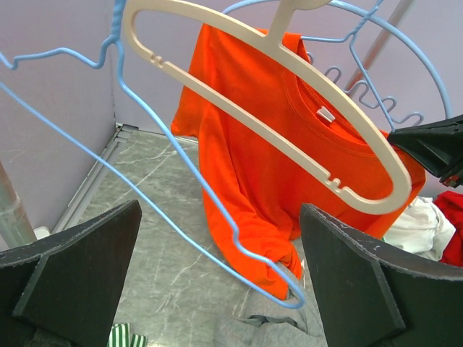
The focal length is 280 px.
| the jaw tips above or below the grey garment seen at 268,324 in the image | Above. |
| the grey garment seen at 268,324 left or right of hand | Right. |
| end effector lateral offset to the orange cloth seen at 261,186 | 2.5 inches right. |
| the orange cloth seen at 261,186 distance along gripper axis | 10.4 inches. |
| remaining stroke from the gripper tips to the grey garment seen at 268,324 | 1.1 inches. |
